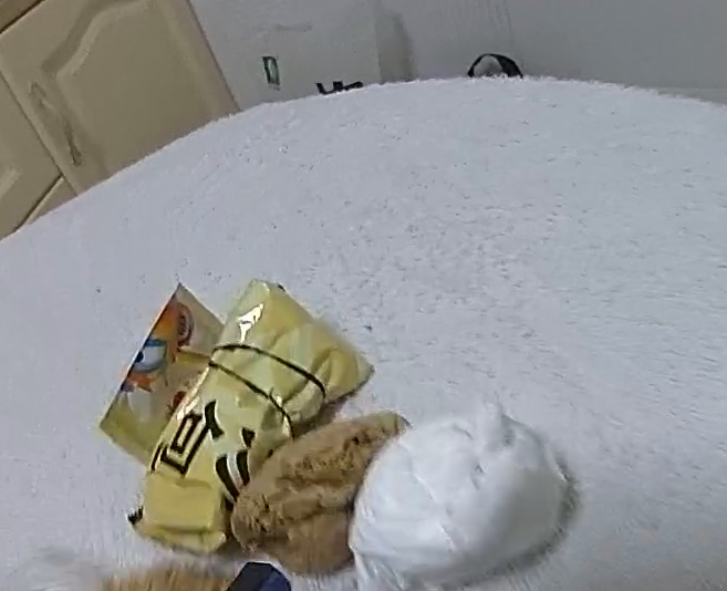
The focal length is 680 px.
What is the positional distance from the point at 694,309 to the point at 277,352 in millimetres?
104

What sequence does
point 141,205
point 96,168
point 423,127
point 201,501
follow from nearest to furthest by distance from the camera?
point 201,501 < point 423,127 < point 141,205 < point 96,168

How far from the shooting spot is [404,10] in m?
0.980

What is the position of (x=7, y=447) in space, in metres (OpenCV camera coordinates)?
(-0.128, 0.047, 0.214)

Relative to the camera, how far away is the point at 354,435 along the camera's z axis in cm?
14.1

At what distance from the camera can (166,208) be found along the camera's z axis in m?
0.278

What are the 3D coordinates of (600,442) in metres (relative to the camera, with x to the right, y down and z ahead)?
(0.051, 0.032, 0.141)

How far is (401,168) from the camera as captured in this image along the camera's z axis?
24.0 centimetres

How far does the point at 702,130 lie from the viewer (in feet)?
0.677

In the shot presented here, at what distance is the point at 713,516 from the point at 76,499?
0.172 meters

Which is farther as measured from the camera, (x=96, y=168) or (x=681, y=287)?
(x=96, y=168)

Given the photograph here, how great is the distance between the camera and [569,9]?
895 millimetres

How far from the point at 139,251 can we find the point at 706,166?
208 mm

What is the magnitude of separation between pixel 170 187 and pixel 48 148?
0.663 meters

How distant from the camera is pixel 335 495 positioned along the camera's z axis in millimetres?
130

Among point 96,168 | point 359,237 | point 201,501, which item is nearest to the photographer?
point 201,501

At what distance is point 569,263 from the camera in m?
0.183

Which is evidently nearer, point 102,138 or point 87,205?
point 87,205

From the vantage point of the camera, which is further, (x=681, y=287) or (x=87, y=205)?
(x=87, y=205)

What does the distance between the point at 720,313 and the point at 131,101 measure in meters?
0.974

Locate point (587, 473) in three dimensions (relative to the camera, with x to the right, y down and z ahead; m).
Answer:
(0.047, 0.038, 0.136)

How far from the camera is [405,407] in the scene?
0.548 ft

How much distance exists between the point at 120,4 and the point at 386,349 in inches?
37.36
